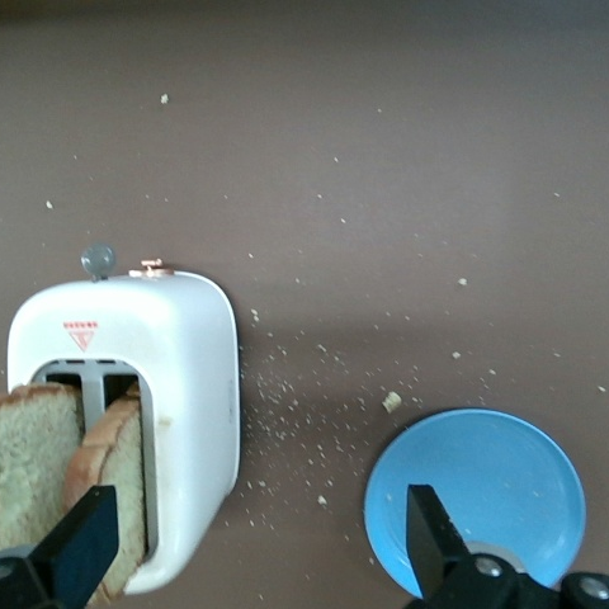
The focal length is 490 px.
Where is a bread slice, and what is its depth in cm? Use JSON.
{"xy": [9, 449], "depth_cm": 28.3}
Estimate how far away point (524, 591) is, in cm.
9.9
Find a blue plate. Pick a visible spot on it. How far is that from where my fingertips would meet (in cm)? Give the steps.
Where the fingertips would meet: pixel (264, 496), depth ≈ 16.4 cm
Blue plate: pixel (506, 482), depth ≈ 46.4 cm
Forward = object depth − fingertip depth = 46.4 − 16.4 = 30.0 cm
Right of the fingertips ≈ 21.2 cm
Down from the fingertips ≈ 10.2 cm
Distance = √(forward² + right² + down²) = √(30.0² + 21.2² + 10.2²) = 38.1 cm
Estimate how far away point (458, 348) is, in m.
0.464
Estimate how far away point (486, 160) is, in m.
0.445
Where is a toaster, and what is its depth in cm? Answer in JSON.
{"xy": [154, 326], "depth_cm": 32.6}
